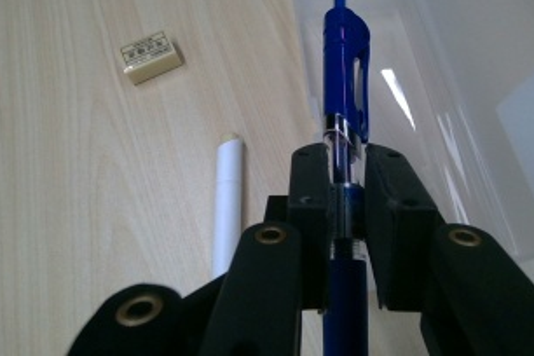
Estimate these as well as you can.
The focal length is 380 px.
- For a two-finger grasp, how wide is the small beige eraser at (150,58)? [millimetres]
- Around 22 millimetres.
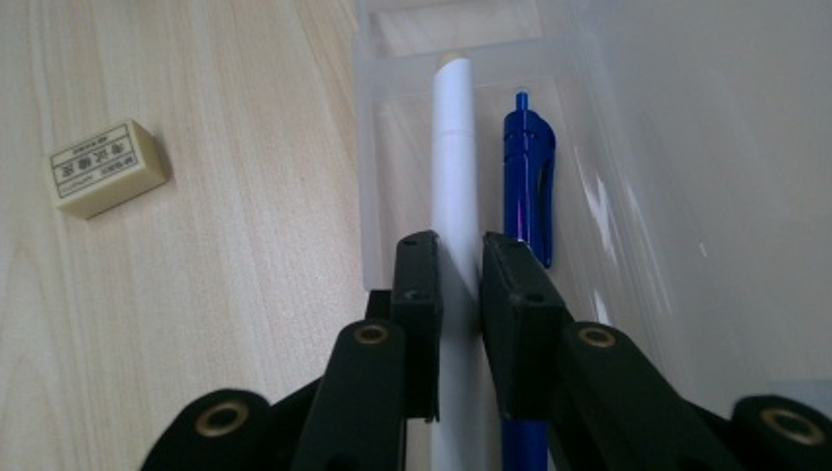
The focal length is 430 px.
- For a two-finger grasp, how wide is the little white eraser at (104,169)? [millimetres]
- Around 24 millimetres.
